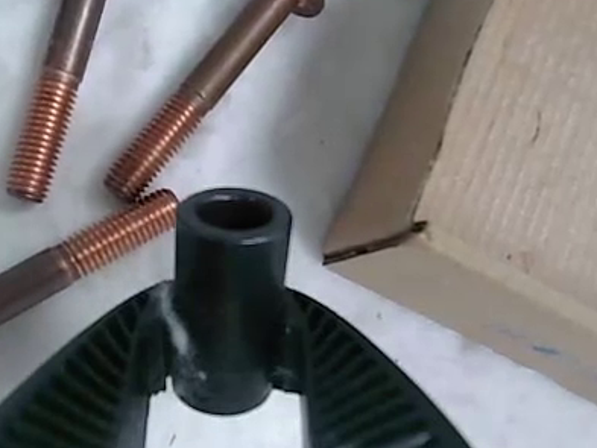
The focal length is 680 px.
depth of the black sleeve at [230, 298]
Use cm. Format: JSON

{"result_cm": 11.9}

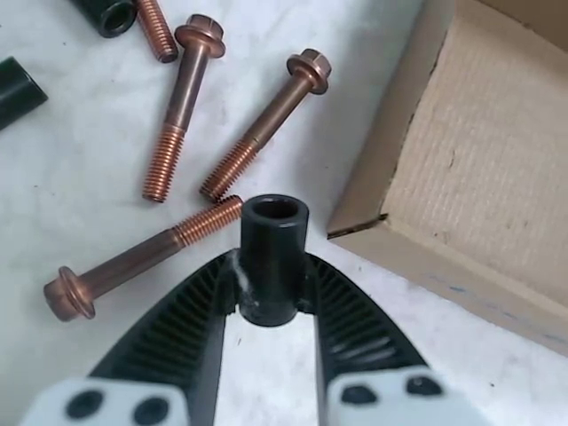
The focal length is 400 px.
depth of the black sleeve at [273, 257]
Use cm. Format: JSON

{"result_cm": 11.9}

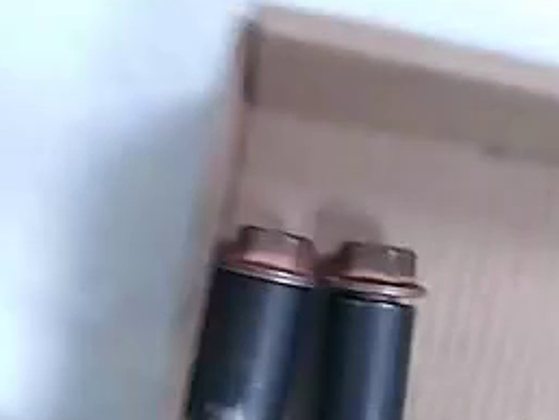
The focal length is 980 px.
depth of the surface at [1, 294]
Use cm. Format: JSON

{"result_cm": 20.1}

